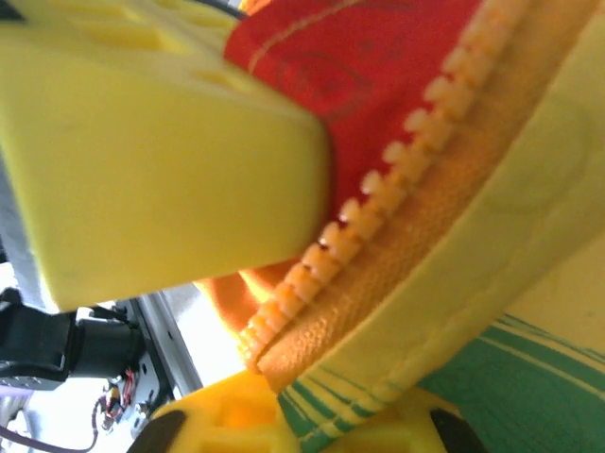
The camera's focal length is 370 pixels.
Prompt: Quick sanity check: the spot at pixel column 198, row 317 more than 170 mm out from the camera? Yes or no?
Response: yes

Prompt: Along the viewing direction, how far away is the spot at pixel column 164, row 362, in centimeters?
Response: 38.9 cm

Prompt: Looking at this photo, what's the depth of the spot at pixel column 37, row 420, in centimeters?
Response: 63.7 cm

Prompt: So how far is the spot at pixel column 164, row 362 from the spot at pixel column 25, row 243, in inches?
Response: 15.3 in

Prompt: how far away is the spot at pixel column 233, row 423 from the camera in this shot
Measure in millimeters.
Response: 67 mm

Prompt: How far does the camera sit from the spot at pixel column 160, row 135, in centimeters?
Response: 4.2 cm

